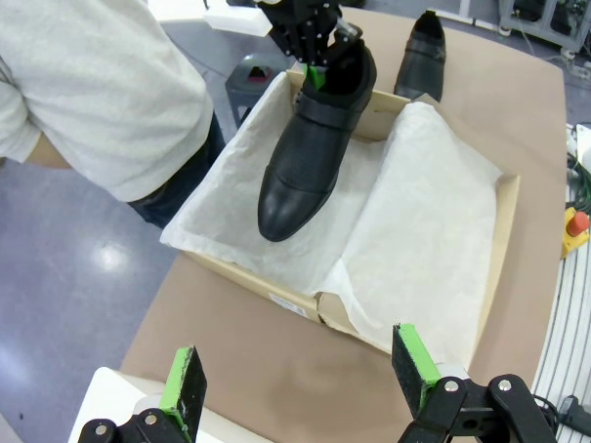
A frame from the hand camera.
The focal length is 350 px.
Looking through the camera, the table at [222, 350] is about 49.8 centimeters away.
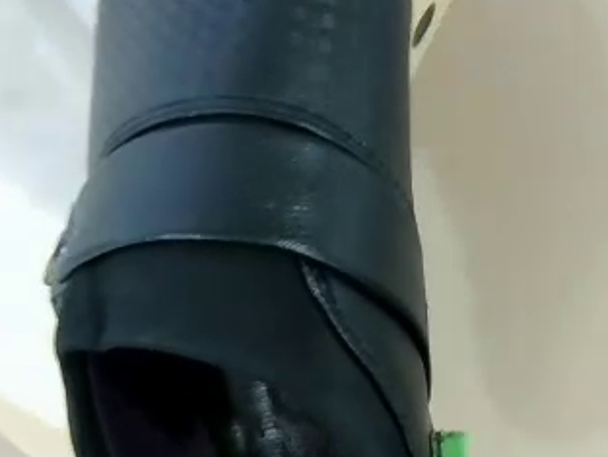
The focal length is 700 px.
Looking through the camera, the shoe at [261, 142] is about 10.9 centimeters away.
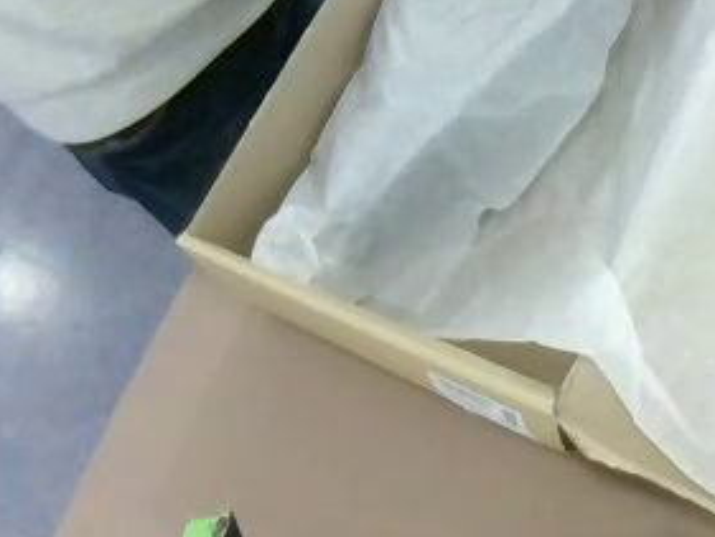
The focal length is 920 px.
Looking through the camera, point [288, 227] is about 46.7 centimeters away.
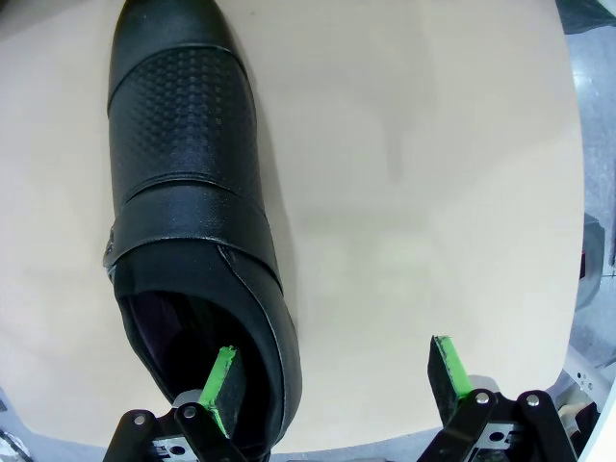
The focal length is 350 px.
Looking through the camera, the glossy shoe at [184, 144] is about 13.1 centimeters away.
